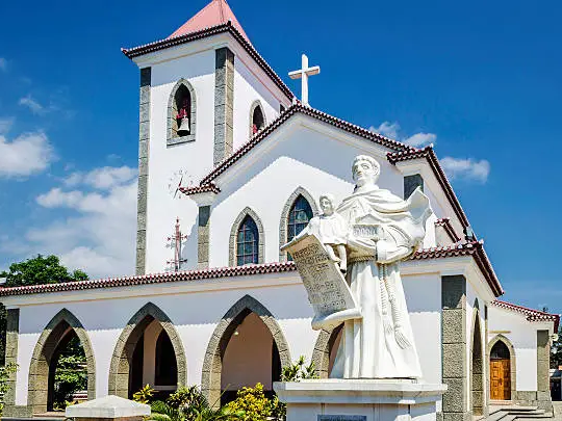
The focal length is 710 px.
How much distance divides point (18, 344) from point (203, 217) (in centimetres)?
677

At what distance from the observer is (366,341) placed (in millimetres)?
7463

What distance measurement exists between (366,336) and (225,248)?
1438 cm

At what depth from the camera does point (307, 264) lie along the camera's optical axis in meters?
7.74

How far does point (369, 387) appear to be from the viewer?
6.91m

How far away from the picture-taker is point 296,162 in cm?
2100

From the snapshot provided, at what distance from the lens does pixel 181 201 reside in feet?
78.7

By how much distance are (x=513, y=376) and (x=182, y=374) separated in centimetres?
1417

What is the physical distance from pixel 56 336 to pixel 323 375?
8857 millimetres

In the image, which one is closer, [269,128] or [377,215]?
[377,215]

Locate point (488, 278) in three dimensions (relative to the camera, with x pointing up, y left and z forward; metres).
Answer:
(-1.78, -5.47, 18.75)

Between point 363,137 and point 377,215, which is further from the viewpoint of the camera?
point 363,137

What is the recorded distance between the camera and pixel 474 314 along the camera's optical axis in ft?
58.7

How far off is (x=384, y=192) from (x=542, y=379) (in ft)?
70.3

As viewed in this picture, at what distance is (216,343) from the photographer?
18.7 m

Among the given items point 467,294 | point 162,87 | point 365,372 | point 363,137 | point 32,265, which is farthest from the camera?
point 32,265

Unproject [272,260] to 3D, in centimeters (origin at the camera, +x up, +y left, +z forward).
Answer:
(-146, 26, 2086)

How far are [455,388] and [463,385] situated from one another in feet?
0.64

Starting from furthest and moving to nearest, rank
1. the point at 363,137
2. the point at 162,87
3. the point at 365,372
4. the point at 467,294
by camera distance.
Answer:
the point at 162,87, the point at 363,137, the point at 467,294, the point at 365,372

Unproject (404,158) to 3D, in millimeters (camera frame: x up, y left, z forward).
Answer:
(1387, -3287, 18994)

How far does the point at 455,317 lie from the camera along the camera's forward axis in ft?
52.5

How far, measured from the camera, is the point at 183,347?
1924 cm

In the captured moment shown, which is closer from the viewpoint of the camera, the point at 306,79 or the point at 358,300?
the point at 358,300
